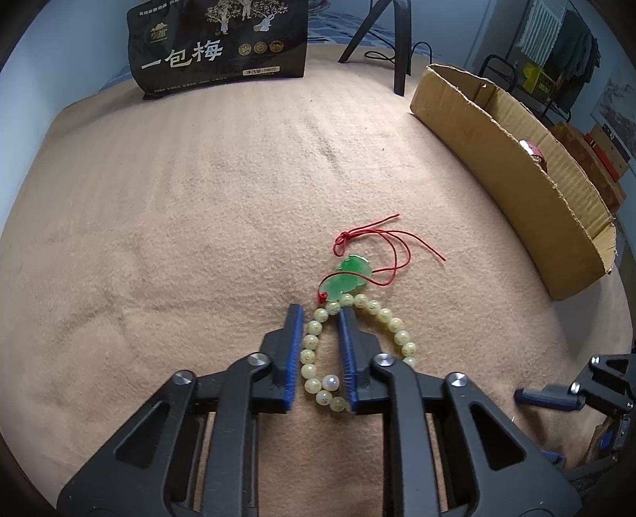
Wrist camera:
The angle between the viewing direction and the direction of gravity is 27 deg.
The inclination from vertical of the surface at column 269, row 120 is 90 deg.
